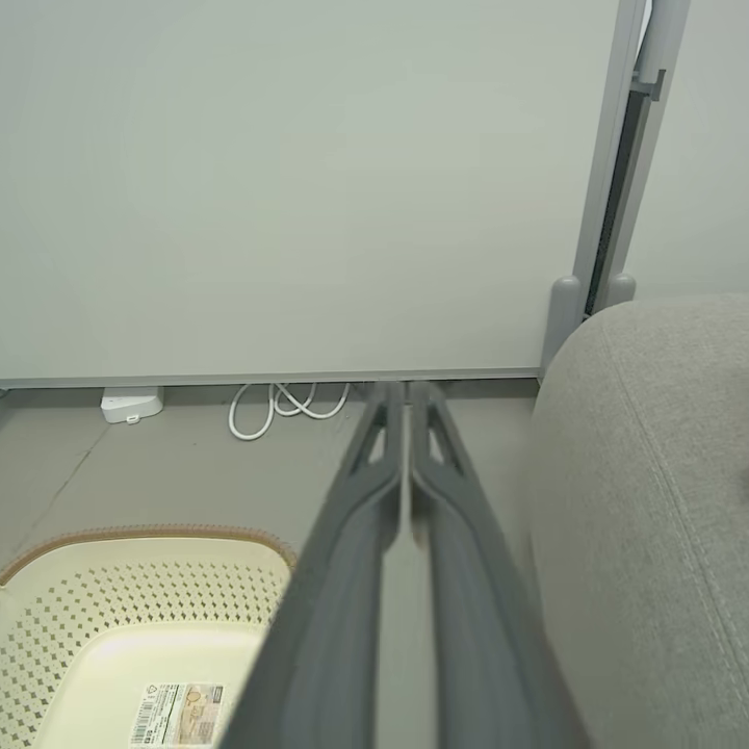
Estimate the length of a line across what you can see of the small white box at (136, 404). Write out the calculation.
True size ≈ 9.7 cm
Edges: (101, 406), (162, 404)
Size in pixels = √((162 - 101)² + (406 - 404)²) = 61 px
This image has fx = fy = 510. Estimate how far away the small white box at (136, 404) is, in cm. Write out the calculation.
Depth = focal length × true size / size in pixels = 510 × 9.7 / 61 = 81.1 cm
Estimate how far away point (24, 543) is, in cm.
66.0
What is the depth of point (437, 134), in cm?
60.2
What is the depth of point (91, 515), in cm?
69.7
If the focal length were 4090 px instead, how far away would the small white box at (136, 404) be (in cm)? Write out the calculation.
Depth = focal length × true size / size in pixels = 4090 × 9.7 / 61 = 650.4 cm
